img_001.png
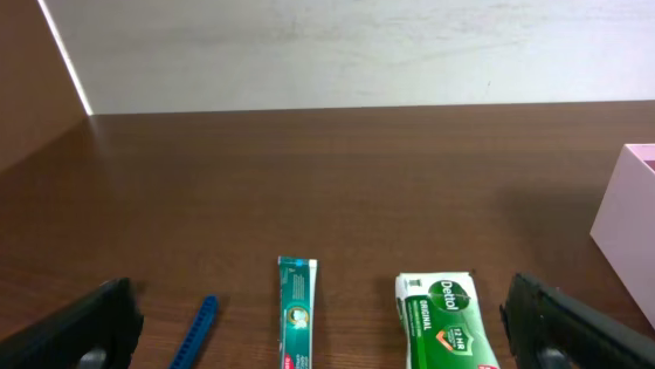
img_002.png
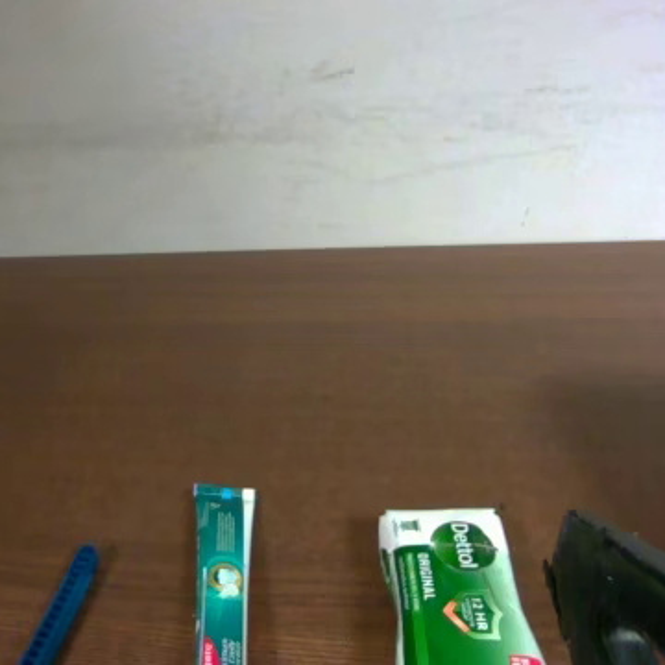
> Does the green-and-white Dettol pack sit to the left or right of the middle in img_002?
right
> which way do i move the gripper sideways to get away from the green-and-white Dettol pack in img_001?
left
